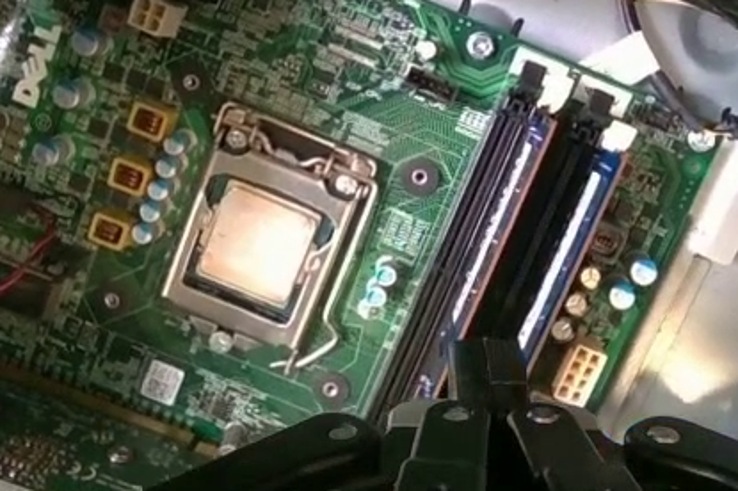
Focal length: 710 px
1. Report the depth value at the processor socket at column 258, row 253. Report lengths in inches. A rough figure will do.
about 8 inches
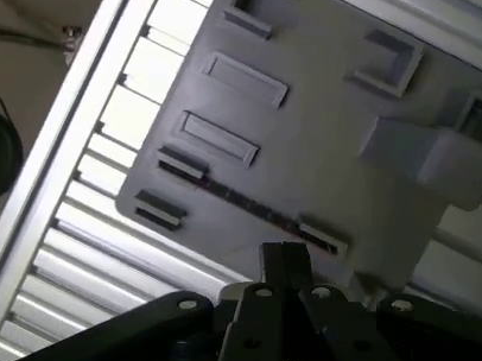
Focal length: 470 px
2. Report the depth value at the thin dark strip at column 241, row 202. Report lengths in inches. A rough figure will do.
about 13 inches
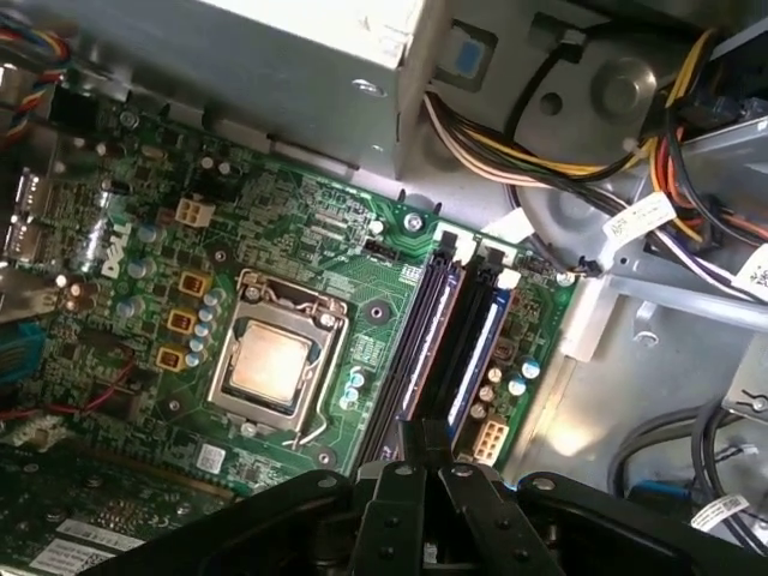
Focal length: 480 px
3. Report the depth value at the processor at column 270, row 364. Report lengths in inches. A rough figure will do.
about 8 inches
